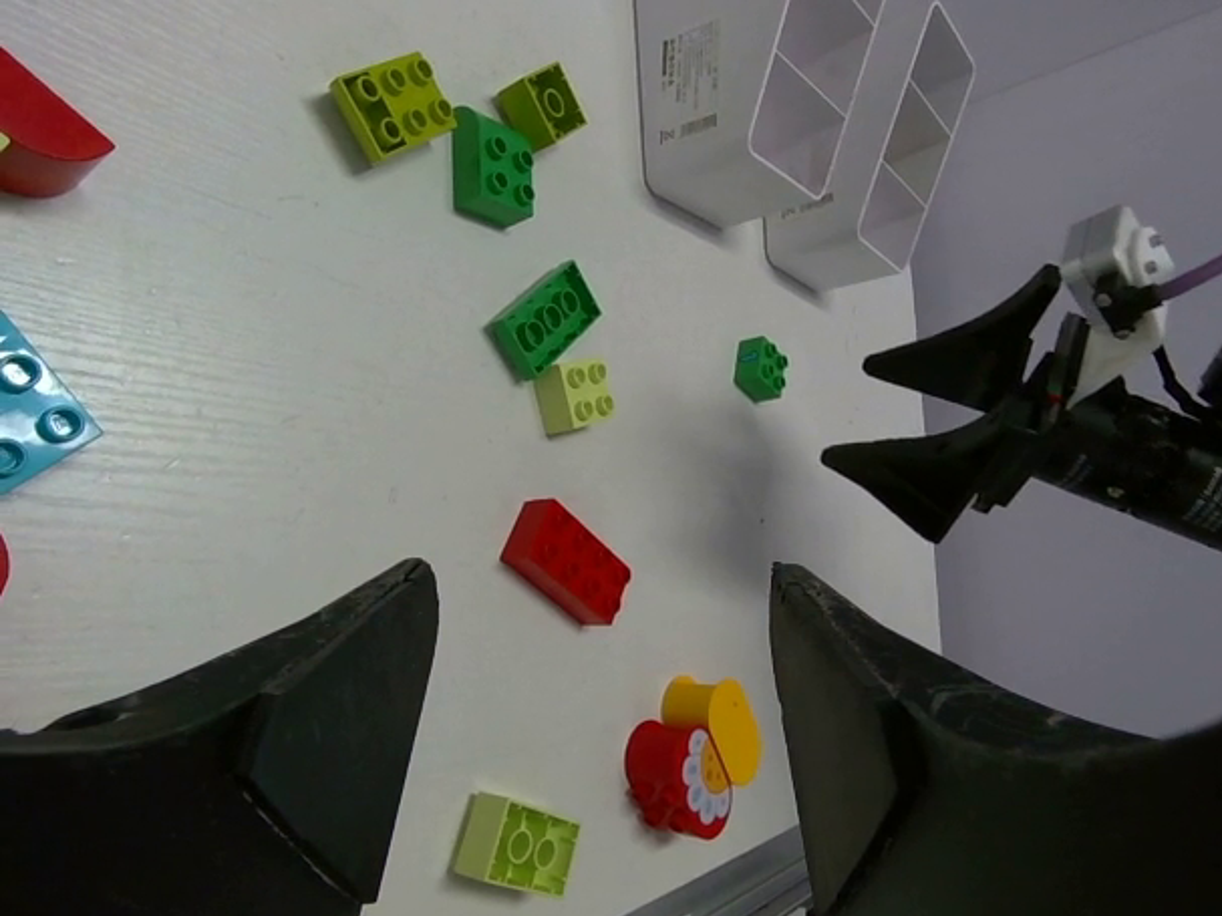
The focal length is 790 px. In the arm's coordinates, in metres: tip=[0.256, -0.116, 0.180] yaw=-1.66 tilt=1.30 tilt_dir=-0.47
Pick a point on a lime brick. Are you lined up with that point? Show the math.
Lime brick: pixel (391, 101)
Spot straight below the gripper: (192, 613)
Error right in the image ≈ 0.039 m
Error up in the image ≈ 0.200 m
Image right, in the arm's axes = (cos(yaw), sin(yaw)) = (cos(-1.66), sin(-1.66)) = (-0.089, -0.996)
Image up, in the arm's axes = (-sin(yaw), cos(yaw)) = (0.996, -0.089)
Move = error right · image right + error up · image up = 0.039 · (-0.089, -0.996) + 0.200 · (0.996, -0.089) = (0.196, -0.057) m
Target = tip + move = (0.256, -0.116) + (0.196, -0.057) = (0.452, -0.173) m
Distance to move = √(0.196² + (-0.057)²) = 0.204 m
Lined up (within 0.02 m)? 0.204 ≥ 0.02, so no
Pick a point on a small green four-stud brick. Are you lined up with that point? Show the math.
Small green four-stud brick: pixel (761, 367)
Spot straight below the gripper: (192, 613)
Error right in the image ≈ 0.329 m
Error up in the image ≈ 0.179 m
Image right, in the arm's axes = (cos(yaw), sin(yaw)) = (cos(-1.66), sin(-1.66)) = (-0.089, -0.996)
Image up, in the arm's axes = (-sin(yaw), cos(yaw)) = (0.996, -0.089)
Move = error right · image right + error up · image up = 0.329 · (-0.089, -0.996) + 0.179 · (0.996, -0.089) = (0.149, -0.344) m
Target = tip + move = (0.256, -0.116) + (0.149, -0.344) = (0.405, -0.460) m
Distance to move = √(0.149² + (-0.344)²) = 0.375 m
Lined up (within 0.02 m)? 0.375 ≥ 0.02, so no
